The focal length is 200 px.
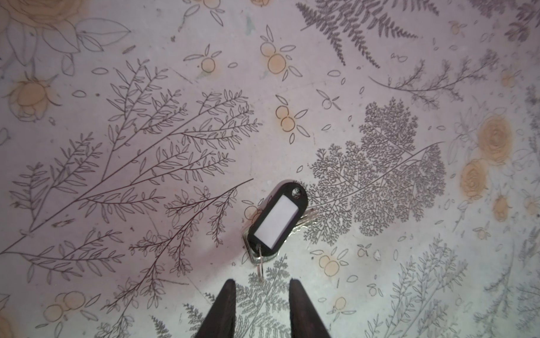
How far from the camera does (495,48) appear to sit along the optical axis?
0.590ft

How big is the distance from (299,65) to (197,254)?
0.13 m

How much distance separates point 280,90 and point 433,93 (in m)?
0.13

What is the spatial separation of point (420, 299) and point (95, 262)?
0.725 feet

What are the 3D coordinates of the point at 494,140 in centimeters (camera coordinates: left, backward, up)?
(-19.2, -17.7, 2.3)

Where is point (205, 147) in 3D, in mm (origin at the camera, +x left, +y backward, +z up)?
(39, -118, 12)

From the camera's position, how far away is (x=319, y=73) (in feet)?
0.45

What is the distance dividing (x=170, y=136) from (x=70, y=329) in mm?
108

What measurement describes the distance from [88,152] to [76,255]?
5.1 centimetres

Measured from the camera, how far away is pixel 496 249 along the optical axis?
174 millimetres

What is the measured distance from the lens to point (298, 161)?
0.434 feet

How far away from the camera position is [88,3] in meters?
0.11

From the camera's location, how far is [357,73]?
146mm

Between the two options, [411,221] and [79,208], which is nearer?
[79,208]

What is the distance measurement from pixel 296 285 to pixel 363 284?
0.08m

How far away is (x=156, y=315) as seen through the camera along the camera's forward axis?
0.11 metres

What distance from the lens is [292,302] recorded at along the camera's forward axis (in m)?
0.08

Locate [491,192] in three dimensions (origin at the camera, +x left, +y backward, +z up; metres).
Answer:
(-0.188, -0.174, -0.019)

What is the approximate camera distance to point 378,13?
5.98 inches

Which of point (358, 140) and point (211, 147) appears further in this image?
point (358, 140)

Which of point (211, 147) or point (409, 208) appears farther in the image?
point (409, 208)
